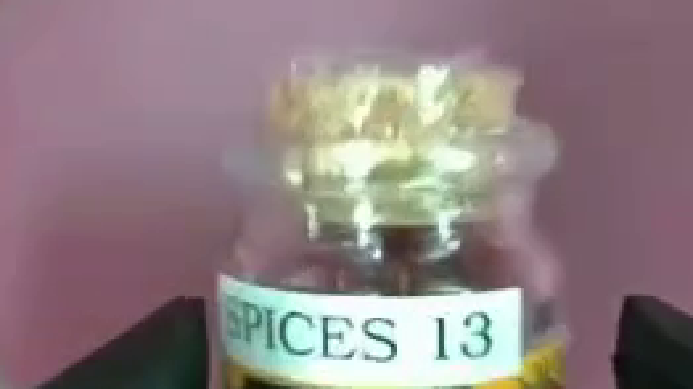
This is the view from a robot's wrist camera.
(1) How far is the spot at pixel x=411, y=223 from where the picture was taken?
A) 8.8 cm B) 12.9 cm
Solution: A
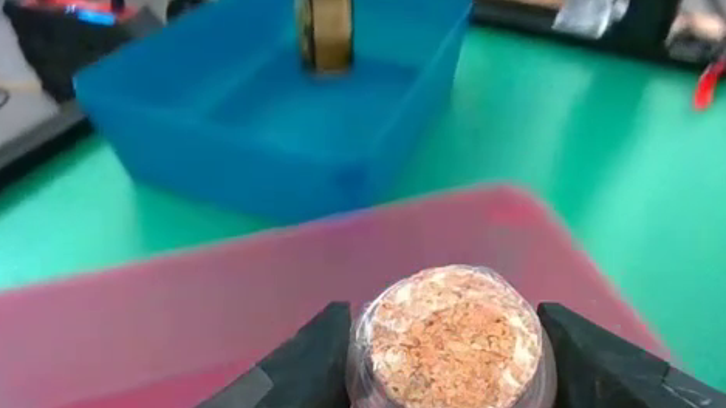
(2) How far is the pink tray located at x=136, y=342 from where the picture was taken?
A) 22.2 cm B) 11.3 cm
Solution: A
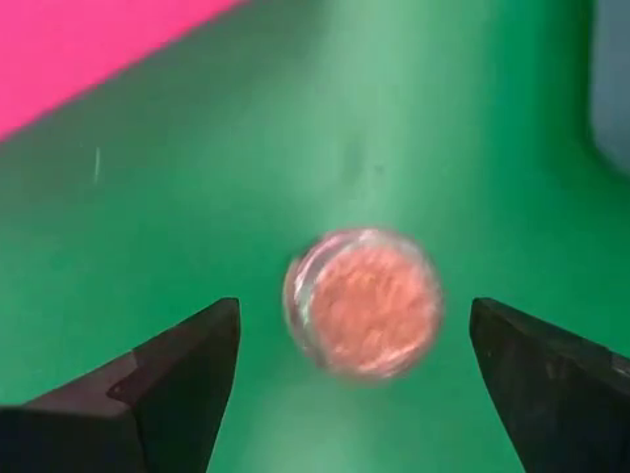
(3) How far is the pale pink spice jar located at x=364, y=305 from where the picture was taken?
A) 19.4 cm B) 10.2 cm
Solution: B
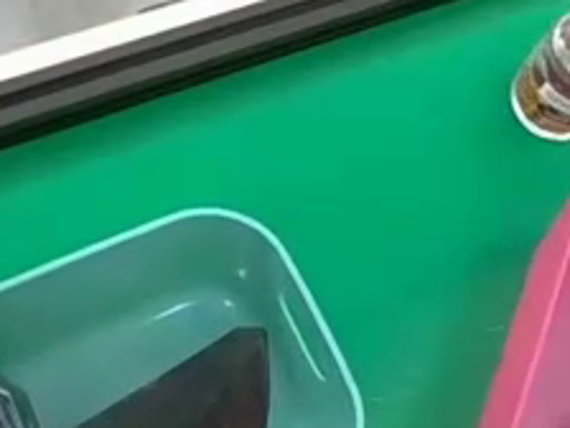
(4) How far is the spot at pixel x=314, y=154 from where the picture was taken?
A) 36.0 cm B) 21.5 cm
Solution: A
